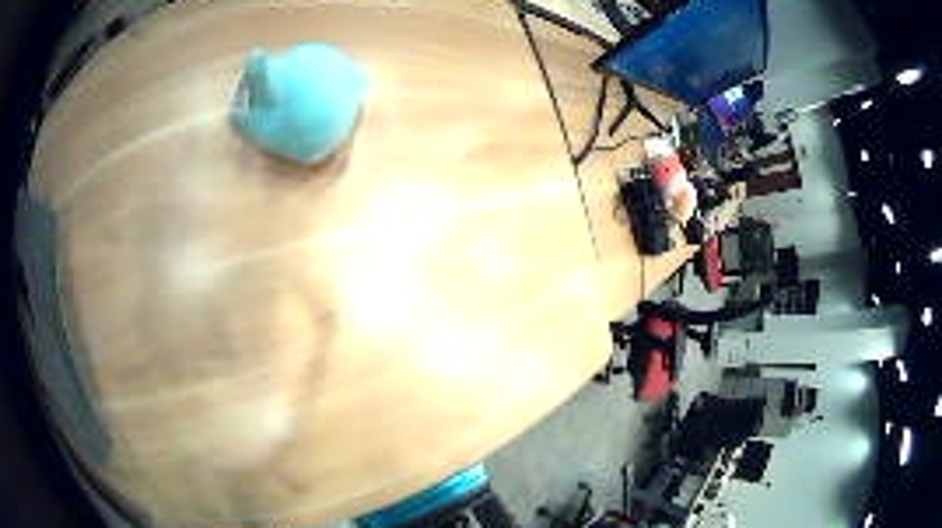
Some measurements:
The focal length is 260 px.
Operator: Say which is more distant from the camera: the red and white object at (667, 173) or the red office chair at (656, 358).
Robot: the red office chair
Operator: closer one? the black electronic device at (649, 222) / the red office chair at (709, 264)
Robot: the black electronic device
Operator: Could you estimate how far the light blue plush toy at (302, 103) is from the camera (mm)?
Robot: around 162 millimetres
